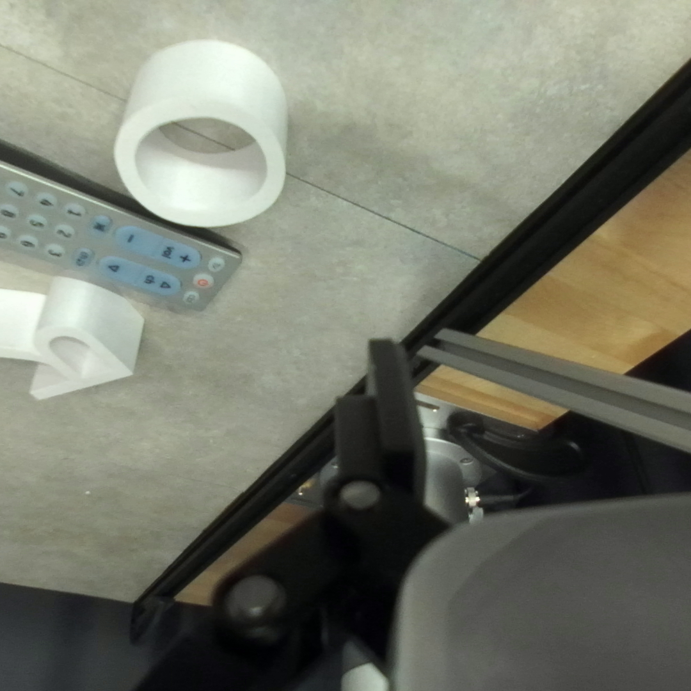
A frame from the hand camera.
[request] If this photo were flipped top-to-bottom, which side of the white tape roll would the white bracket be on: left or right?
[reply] left
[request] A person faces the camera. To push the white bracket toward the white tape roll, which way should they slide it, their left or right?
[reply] left
